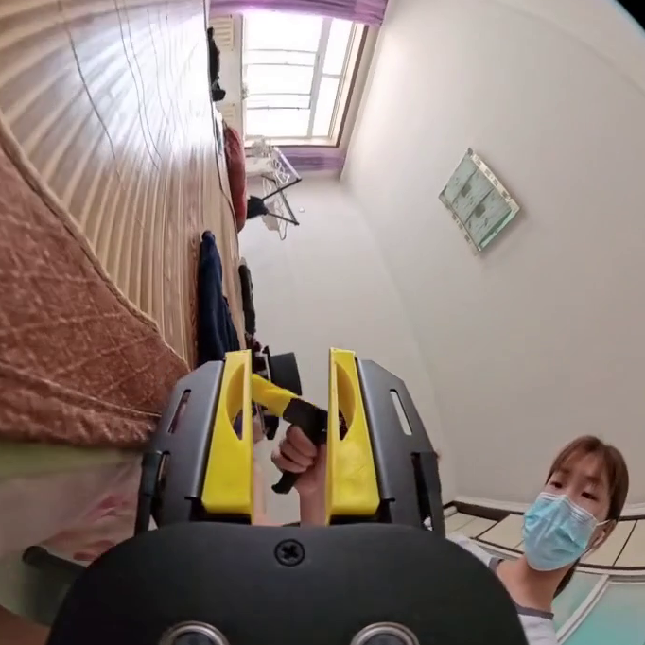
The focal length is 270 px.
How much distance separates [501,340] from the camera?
326.6 centimetres

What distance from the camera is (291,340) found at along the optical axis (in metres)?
4.611

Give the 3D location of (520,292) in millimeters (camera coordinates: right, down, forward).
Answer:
(2543, -435, 2927)

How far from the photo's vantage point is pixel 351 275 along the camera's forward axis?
16.925 ft

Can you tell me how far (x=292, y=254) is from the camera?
5215mm

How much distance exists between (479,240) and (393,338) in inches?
87.63

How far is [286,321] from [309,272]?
107.9 centimetres

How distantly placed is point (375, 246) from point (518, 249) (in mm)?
3003

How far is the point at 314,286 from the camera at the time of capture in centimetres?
500.6

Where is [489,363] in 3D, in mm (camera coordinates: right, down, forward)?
(2455, 532, 3482)

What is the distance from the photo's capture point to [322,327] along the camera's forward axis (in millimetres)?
4744

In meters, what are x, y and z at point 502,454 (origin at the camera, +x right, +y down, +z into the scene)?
(2.850, 1.904, 3.283)

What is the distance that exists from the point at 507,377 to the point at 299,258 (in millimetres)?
4131

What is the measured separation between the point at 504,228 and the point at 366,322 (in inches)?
108.51

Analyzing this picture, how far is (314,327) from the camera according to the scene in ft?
15.523

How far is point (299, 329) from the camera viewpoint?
469.2 centimetres

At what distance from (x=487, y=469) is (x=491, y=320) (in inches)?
95.68

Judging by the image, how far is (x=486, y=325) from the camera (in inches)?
136.95
